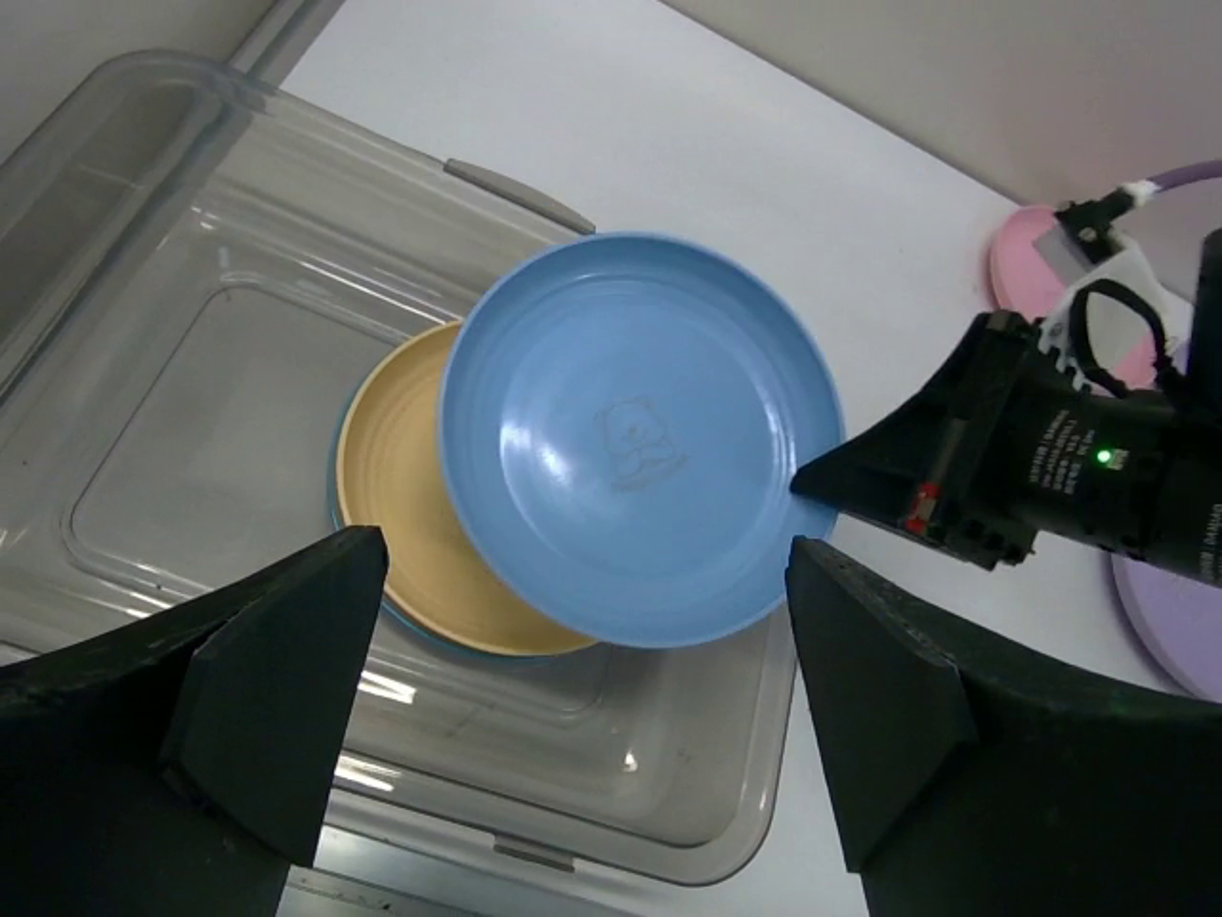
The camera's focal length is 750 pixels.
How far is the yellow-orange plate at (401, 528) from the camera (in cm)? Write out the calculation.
Actual size ≈ 16.3 cm
Edges: (376, 368), (497, 655)
Size in the image = √((497 − 376)² + (655 − 368)²) = 311 px
Depth = focal length × actual size / size in the image = 750 × 16.3 / 311 = 39.3 cm
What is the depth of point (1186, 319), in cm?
77.4
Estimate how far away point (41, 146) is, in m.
0.354
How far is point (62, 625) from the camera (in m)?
0.344
